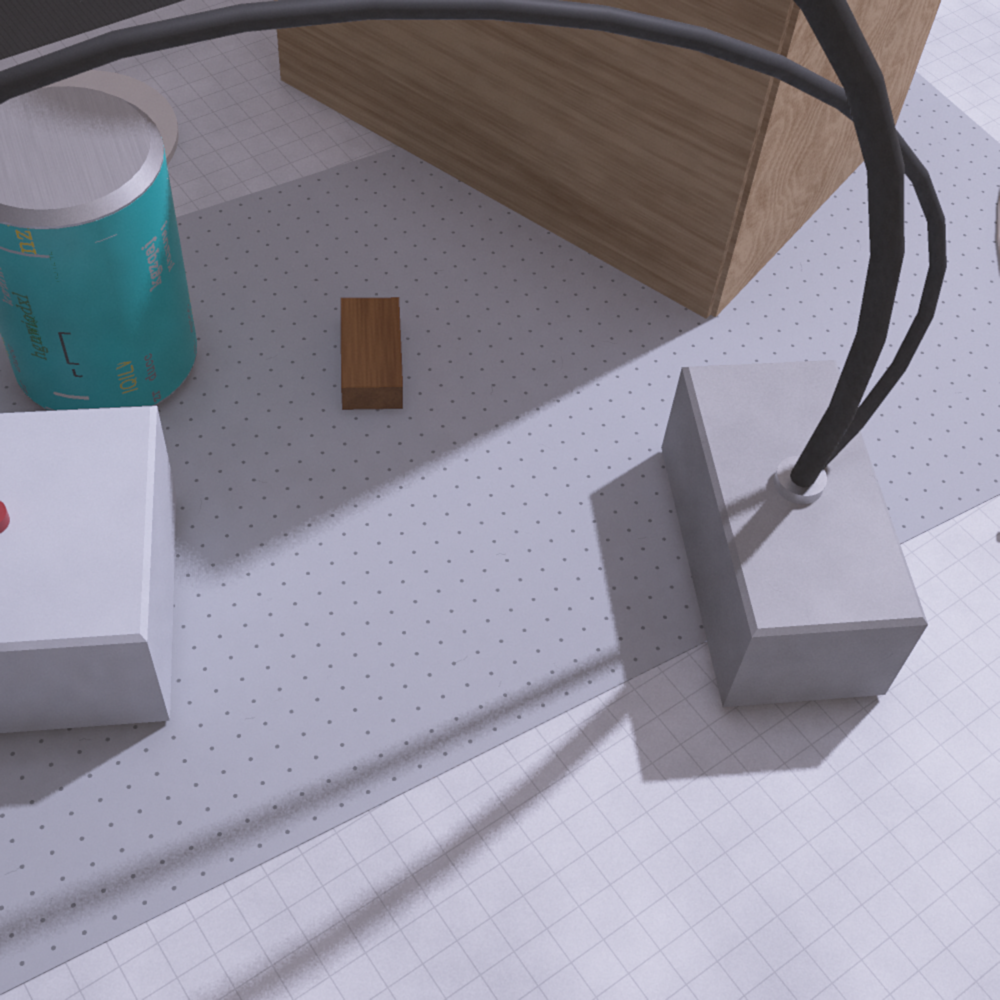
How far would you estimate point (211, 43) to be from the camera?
2.267 ft

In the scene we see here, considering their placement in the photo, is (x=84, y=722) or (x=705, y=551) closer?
(x=84, y=722)

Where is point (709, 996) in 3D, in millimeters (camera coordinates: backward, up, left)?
(-422, -155, -65)

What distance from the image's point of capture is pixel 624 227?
0.59m

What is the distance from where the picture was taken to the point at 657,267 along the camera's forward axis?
0.59 meters

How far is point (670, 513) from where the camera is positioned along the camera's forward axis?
0.53m

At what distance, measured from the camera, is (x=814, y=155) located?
0.59 metres

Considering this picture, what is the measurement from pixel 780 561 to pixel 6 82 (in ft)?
0.94

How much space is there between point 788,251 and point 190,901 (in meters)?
0.39

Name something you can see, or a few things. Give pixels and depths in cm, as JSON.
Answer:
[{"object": "can", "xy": [90, 254], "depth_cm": 46.8}]

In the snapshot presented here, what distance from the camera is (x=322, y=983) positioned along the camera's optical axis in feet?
1.37

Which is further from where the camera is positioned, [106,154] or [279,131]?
[279,131]

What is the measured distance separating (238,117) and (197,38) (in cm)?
39.7

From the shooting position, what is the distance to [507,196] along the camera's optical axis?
62.5 cm

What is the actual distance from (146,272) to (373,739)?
0.614 ft

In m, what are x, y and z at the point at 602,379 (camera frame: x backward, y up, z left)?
(-0.571, 0.051, -0.043)

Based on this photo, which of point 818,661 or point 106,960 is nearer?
point 106,960

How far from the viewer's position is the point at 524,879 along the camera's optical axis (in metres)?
0.44
